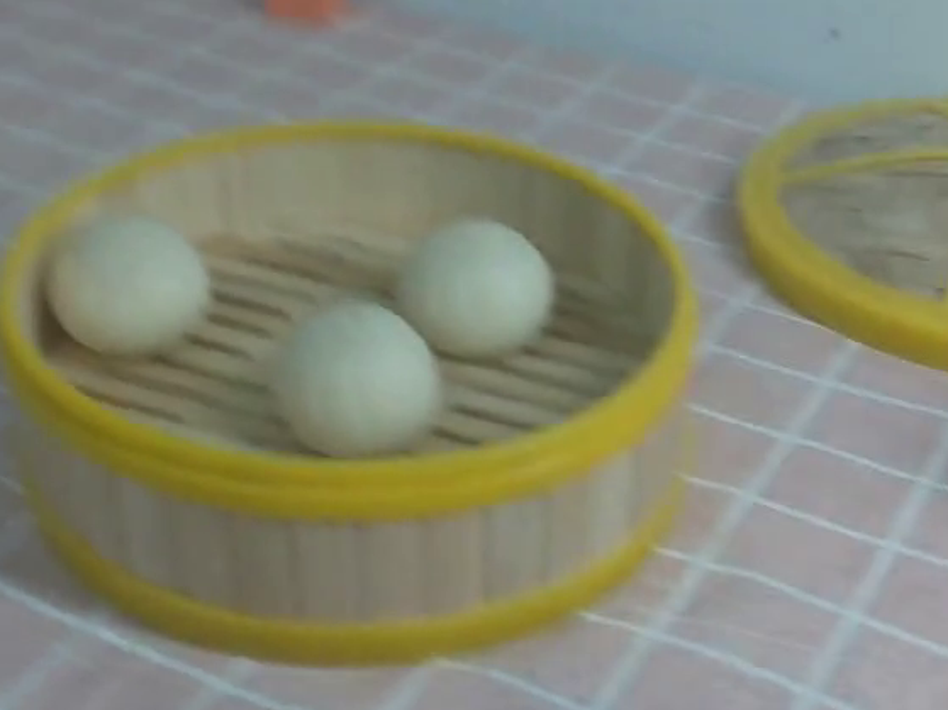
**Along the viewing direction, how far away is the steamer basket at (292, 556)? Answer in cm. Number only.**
42.6

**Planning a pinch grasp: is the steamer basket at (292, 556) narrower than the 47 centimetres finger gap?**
yes

